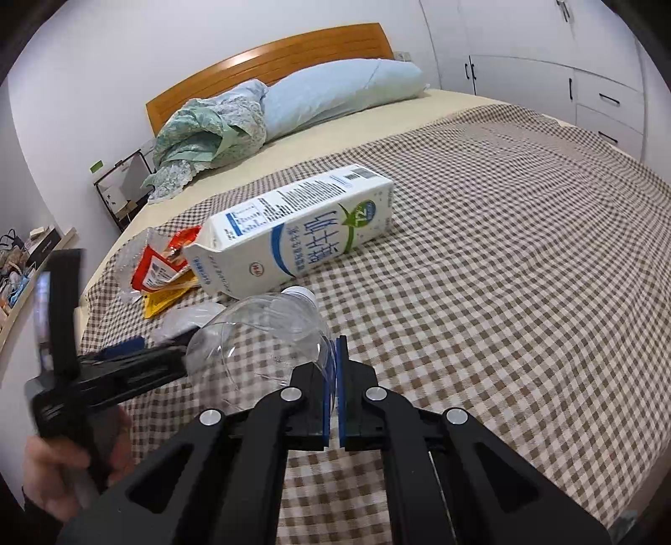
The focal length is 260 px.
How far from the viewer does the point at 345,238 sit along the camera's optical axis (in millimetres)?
276

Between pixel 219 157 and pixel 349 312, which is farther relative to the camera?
pixel 219 157

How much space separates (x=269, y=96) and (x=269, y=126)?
0.621 ft

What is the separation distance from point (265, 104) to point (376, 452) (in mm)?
1180

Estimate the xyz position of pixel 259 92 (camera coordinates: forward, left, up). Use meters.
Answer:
(0.867, 0.318, 0.799)

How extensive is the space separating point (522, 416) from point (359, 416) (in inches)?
5.16

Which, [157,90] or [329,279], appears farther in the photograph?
[157,90]

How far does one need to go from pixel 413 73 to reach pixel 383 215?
1.13 meters

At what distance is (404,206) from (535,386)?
277 mm

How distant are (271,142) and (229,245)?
903mm

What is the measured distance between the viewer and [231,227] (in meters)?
0.22

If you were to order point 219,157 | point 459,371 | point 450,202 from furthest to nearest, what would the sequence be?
point 219,157, point 450,202, point 459,371

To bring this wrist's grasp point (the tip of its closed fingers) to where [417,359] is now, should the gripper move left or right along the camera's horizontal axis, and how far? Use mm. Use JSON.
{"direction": "right", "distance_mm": 60}

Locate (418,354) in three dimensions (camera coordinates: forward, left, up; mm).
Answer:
(177, -63, -56)

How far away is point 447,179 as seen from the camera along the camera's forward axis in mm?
361

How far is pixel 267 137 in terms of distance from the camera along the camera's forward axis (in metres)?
0.92

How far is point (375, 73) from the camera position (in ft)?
2.88

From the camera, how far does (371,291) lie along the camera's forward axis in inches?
9.20

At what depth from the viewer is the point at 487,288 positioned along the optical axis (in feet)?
0.66

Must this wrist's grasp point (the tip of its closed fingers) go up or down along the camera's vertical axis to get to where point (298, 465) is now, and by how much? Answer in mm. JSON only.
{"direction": "down", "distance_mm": 85}

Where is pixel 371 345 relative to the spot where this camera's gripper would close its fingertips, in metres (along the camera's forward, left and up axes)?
(0.064, -0.028, -0.015)

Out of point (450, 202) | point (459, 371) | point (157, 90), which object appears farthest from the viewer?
point (157, 90)

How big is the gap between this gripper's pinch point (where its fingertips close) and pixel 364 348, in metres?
0.07

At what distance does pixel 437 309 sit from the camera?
0.664ft

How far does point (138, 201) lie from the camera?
133.9 cm

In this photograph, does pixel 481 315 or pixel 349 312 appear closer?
pixel 481 315

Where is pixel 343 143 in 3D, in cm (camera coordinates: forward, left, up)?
(63.6, -2.8, 36.6)
